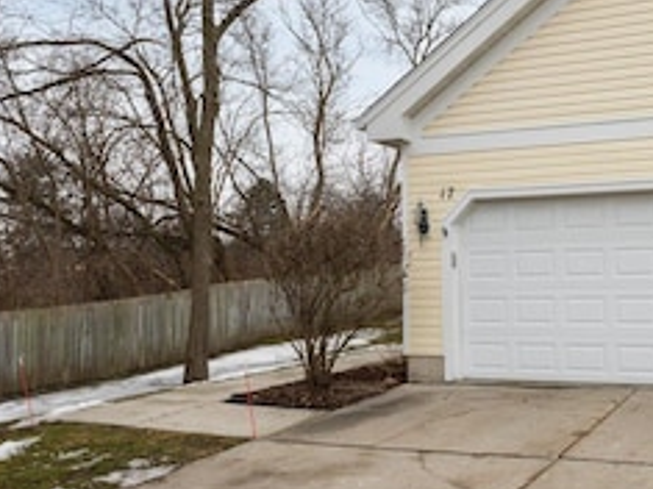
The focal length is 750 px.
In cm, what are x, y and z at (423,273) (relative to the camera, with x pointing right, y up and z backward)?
(125, -36, -905)

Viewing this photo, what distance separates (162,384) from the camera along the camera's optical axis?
12.1m

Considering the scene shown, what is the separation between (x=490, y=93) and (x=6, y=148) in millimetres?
11323

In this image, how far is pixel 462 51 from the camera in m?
8.64

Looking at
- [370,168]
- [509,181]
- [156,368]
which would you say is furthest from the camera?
[370,168]

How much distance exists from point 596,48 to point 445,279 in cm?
316

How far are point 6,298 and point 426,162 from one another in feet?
28.8

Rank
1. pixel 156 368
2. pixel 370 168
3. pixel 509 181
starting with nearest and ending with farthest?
pixel 509 181 < pixel 156 368 < pixel 370 168

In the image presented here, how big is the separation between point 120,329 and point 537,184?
849cm

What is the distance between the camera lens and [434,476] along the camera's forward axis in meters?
5.05

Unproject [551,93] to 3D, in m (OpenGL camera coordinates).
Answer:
(2.61, 1.73, -8.28)

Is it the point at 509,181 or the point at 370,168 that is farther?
the point at 370,168

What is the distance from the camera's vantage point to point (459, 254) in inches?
350

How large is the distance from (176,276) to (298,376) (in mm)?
8257

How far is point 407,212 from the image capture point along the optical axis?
9241 mm

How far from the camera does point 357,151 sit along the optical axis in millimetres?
24711

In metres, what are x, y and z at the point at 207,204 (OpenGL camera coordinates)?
(-1.67, 0.60, -12.26)

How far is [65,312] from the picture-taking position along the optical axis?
43.1 feet

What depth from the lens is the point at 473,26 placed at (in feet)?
28.0

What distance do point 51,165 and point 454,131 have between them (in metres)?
10.2

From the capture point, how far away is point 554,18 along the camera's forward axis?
8.28m
